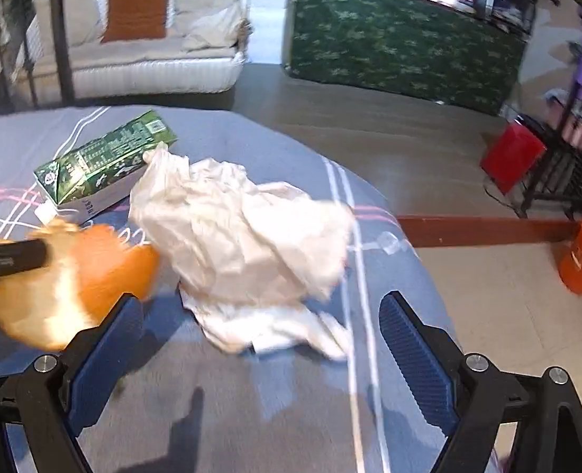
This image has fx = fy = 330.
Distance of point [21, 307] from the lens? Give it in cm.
13 centimeters
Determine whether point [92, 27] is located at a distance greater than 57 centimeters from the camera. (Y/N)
Y
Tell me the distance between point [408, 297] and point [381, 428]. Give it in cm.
10 centimeters
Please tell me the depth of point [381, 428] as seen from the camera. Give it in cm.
15 centimeters
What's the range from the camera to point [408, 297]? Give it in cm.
22 centimeters
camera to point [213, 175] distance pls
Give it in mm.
168 millimeters
